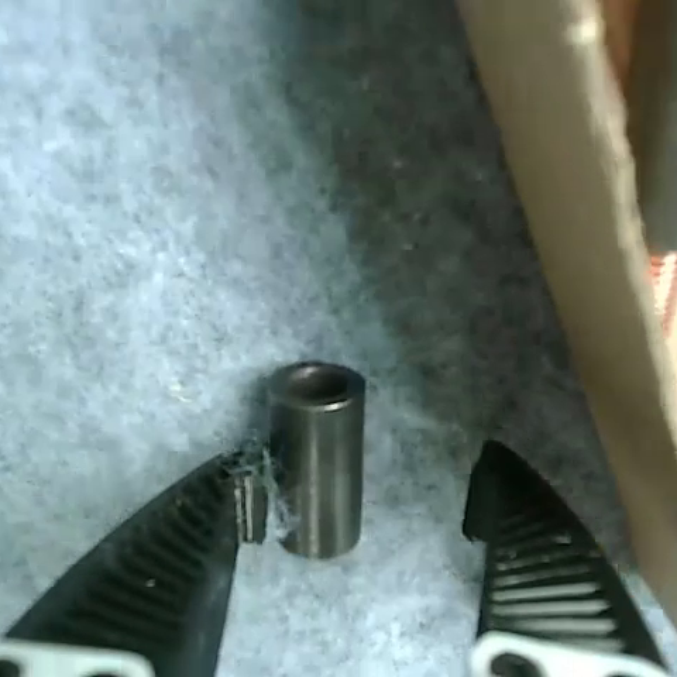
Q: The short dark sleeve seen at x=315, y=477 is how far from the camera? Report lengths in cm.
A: 11.0 cm.
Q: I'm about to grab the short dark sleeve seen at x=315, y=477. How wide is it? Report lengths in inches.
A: 0.6 in.
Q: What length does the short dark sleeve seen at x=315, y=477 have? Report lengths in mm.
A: 36 mm.
